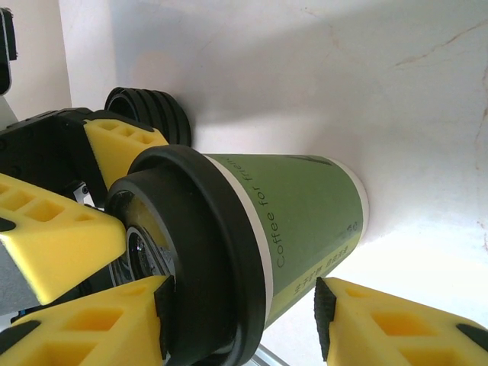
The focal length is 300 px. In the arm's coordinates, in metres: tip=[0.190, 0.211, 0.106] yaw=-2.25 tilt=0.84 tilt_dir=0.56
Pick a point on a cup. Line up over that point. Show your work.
Cup: at (305, 206)
Spot straight below the gripper: (246, 290)
Gap right in the image ≈ -0.005 m, after correcting for the viewing angle (in raw pixels, the point is right of the landing spot)
Gap up in the image ≈ 0.019 m
Image right, in the arm's axes = (cos(yaw), sin(yaw)) = (cos(-2.25), sin(-2.25)) = (-0.628, -0.778)
Image up, in the arm's axes = (-sin(yaw), cos(yaw)) = (0.778, -0.628)
Move = gap right × image right + gap up × image up = -0.005 × (-0.628, -0.778) + 0.019 × (0.778, -0.628) = (0.018, -0.008) m
Goal = tip + move = (0.190, 0.211) + (0.018, -0.008) = (0.208, 0.203) m
Distance to move = √(0.018² + (-0.008)²) = 0.01970 m
Already lined up (within 0.02 m)? 0.01970 < 0.02, so yes
